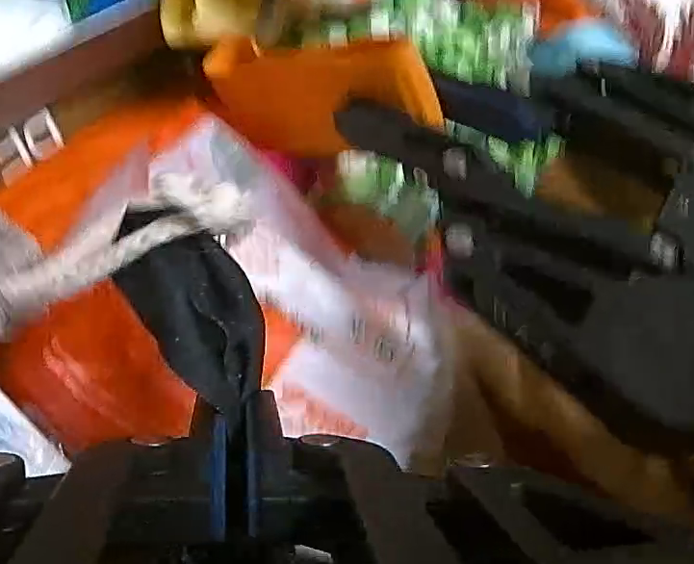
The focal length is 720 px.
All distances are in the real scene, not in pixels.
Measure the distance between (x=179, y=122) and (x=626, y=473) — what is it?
0.744 feet

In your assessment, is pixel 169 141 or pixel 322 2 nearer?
pixel 169 141

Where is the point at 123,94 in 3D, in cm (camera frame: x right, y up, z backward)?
(-9.9, 8.4, -30.5)

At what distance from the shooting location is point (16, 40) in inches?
11.36

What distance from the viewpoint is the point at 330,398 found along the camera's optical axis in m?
0.22

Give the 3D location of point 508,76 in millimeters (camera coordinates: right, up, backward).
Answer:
(79, 96, -330)

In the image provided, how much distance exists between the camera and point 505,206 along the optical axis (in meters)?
0.20

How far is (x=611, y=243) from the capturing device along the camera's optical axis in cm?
18.7

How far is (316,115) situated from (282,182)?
0.03 metres

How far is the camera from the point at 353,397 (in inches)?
8.83

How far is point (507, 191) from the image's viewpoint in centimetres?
20.9

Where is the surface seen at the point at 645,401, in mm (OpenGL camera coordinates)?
(72, -29, -161)

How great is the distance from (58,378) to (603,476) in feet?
0.70

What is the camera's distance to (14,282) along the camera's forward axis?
7.31 inches

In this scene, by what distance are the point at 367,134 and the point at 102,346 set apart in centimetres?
10.9

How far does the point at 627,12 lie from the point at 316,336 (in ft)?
0.99

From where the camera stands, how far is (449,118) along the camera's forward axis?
0.24 metres

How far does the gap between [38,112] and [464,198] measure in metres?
0.18

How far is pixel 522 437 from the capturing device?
275mm

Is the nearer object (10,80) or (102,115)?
(10,80)

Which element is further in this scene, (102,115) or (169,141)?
(102,115)
